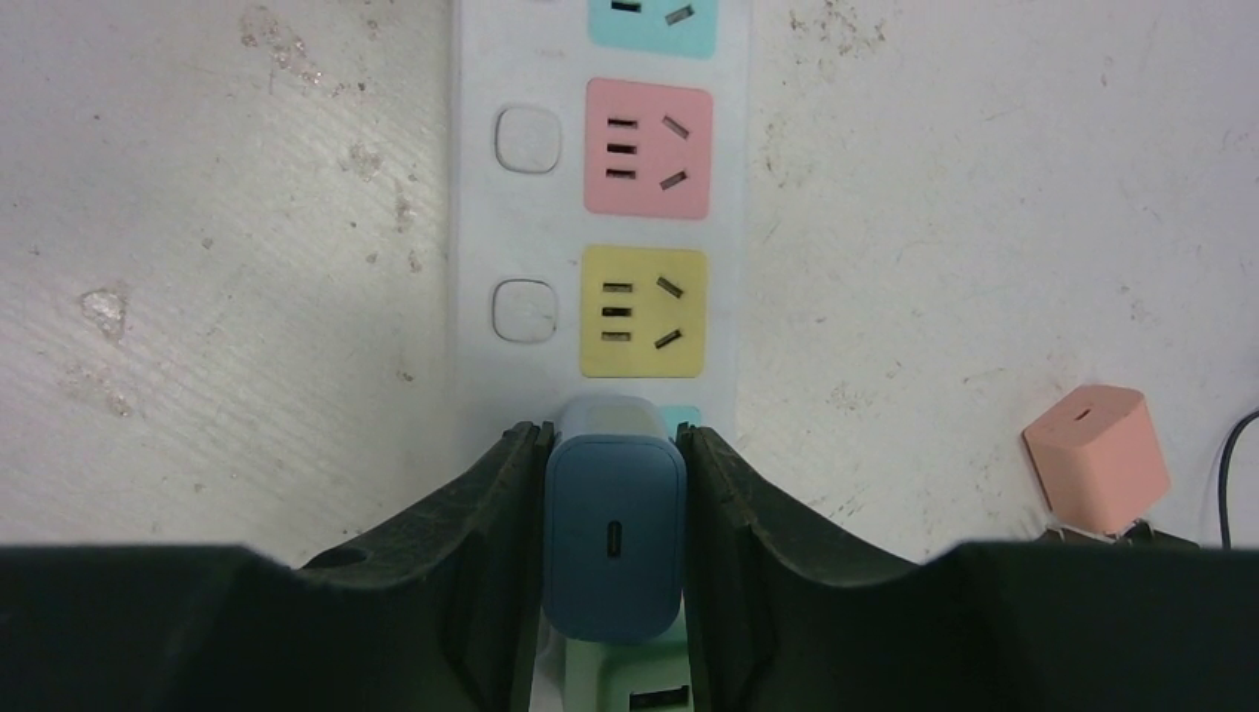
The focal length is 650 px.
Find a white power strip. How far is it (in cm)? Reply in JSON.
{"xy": [600, 82], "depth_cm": 18.9}
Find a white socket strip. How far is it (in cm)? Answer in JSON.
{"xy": [530, 58], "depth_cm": 18.3}
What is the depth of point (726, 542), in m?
0.09
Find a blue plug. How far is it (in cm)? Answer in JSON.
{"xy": [613, 519], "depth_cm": 12.6}
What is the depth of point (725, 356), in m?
0.21
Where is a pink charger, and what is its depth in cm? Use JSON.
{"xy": [1099, 463], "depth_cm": 23.8}
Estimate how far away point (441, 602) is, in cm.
6.3
